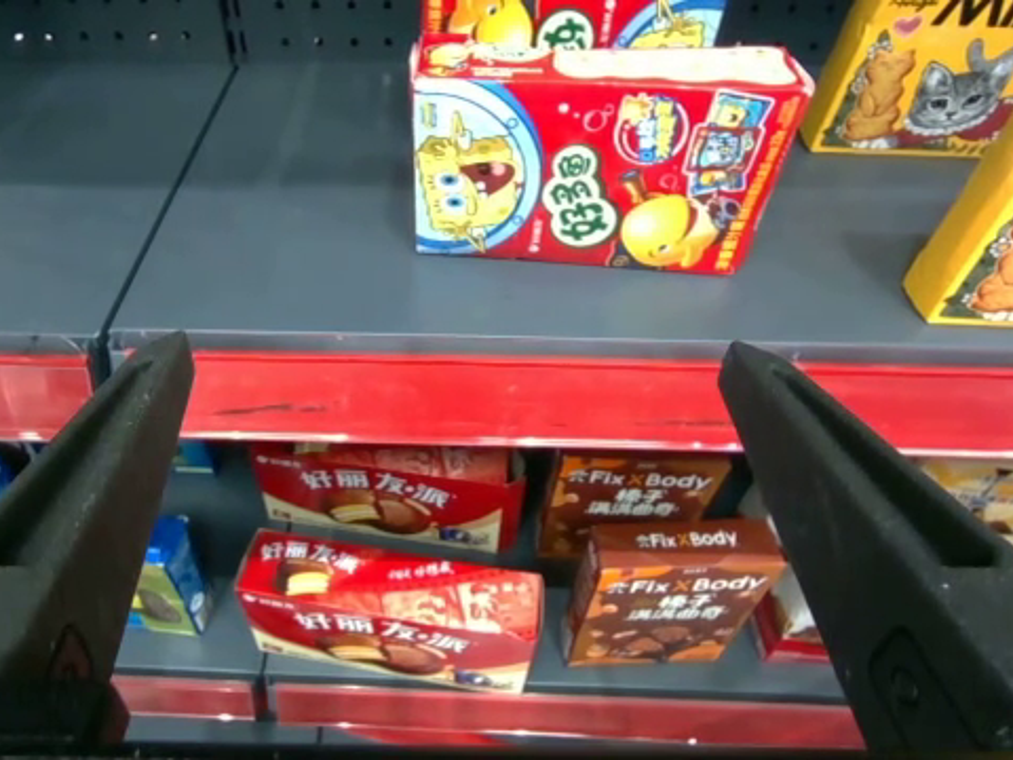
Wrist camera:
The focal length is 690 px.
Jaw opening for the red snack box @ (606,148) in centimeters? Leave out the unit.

9.7

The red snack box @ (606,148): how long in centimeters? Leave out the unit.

16.0

